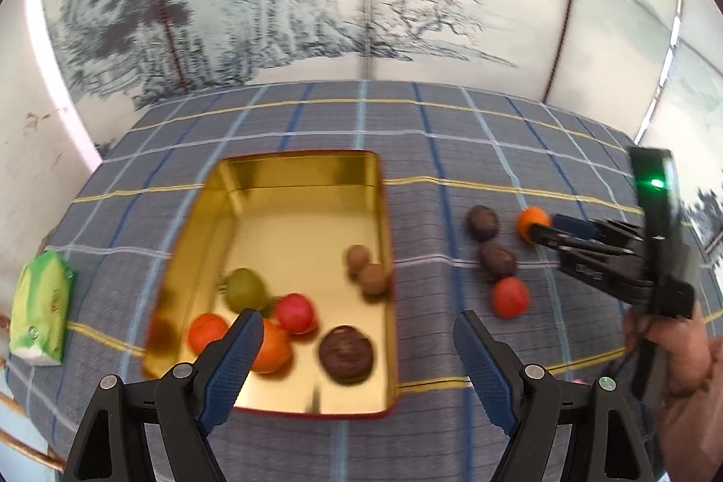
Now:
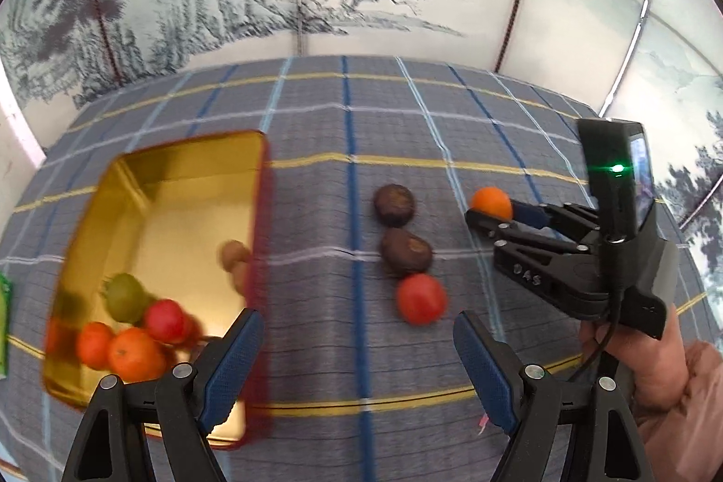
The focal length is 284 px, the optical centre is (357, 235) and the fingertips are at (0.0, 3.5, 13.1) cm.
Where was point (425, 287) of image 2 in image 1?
[514, 289]
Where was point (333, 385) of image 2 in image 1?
[448, 363]
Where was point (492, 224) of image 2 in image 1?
[554, 235]
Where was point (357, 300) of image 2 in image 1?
[459, 298]
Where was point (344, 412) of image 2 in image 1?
[456, 385]
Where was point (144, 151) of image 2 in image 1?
[250, 158]
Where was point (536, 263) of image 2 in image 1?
[596, 261]
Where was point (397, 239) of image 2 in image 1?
[492, 250]
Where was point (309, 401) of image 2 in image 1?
[429, 378]
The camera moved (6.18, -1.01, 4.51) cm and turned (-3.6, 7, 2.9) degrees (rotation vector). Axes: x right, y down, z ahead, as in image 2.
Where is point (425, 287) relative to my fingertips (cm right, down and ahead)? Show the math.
Same point in image 1: (514, 289)
Lens distortion: too large to triangulate
Depth ~ 17.1 cm
Right of the camera ~ 4.2 cm
Down from the camera ~ 3.3 cm
From the fingertips = (right, down, depth) - fingertips = (4.2, 3.3, 17.1) - (0.0, 3.5, 13.1) = (4.2, -0.2, 4.0) cm
Between the fingers? no
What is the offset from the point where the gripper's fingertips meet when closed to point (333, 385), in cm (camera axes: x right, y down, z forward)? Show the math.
Same point in image 1: (448, 363)
Lens distortion: too large to triangulate
Depth ~ 15.1 cm
Right of the camera ~ -1.4 cm
Down from the camera ~ 8.8 cm
From the fingertips = (right, down, depth) - fingertips = (-1.4, 8.8, 15.1) - (0.0, 3.5, 13.1) = (-1.4, 5.3, 2.0) cm
Between the fingers? no
